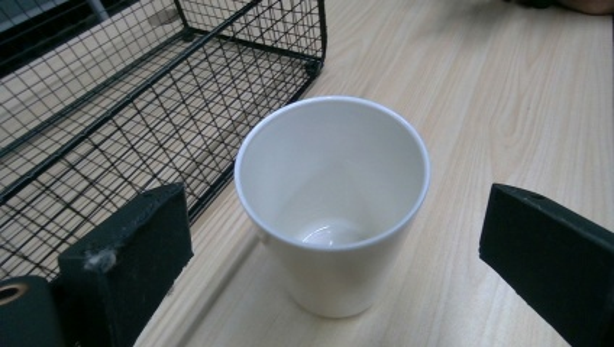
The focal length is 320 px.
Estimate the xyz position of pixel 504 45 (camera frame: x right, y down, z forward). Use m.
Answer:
(0.206, -0.134, 0.326)

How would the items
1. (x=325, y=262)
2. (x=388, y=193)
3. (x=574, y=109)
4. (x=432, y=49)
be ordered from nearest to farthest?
(x=325, y=262), (x=388, y=193), (x=574, y=109), (x=432, y=49)

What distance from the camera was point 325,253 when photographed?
9.7cm

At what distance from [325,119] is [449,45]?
261 mm

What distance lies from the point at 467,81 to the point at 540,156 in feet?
0.33

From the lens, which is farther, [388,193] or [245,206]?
[388,193]

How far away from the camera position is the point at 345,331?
0.563ft

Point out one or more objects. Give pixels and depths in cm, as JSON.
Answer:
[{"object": "cup", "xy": [333, 201], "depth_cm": 19.5}]

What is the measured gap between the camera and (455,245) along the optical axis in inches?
7.75

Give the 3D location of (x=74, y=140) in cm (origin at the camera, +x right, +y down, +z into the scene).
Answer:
(-10.3, -1.5, 13.8)

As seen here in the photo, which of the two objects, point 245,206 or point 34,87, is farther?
point 34,87

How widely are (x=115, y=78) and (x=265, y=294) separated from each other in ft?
1.00

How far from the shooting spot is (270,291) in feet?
0.62

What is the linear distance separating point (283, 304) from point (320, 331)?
0.087 ft

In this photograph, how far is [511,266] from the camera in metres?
0.08

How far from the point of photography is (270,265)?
0.655 ft

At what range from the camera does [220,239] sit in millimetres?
214

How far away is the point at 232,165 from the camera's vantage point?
0.25 m
